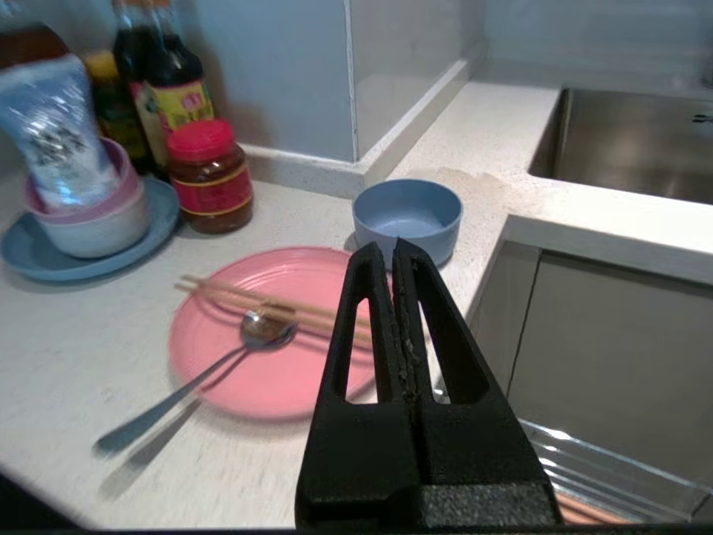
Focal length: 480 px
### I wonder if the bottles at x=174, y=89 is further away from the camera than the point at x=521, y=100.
Nope

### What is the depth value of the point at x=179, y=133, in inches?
21.5in

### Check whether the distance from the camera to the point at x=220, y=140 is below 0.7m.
Yep

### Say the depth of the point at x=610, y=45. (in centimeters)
95.8cm

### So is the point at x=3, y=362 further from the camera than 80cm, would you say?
Nope

